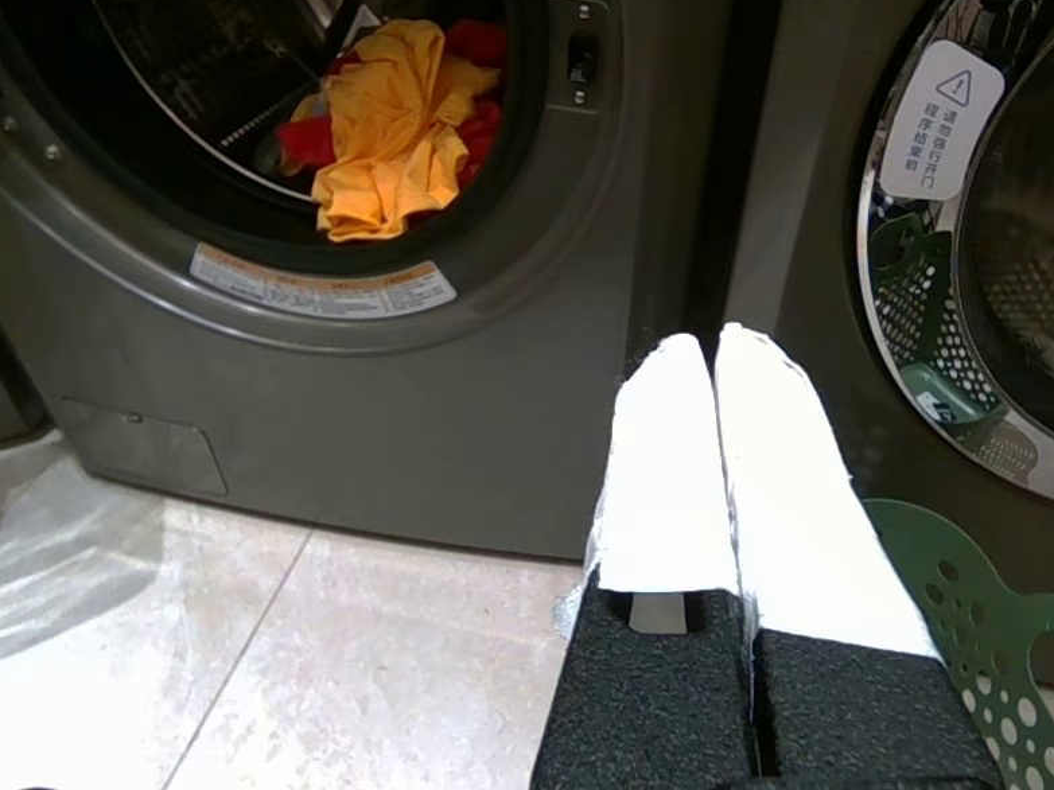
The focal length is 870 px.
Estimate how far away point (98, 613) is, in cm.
89.3
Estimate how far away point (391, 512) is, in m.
0.939
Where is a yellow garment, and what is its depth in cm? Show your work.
Location: (399, 97)
Edges: (357, 238), (430, 23)
Size in pixels = √((430 - 357)² + (238 - 23)²) = 227 px
True size ≈ 20.1 cm
Distance from the camera = focal length × true size / size in pixels = 870 × 20.1 / 227 = 77.0 cm
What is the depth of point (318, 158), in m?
0.813
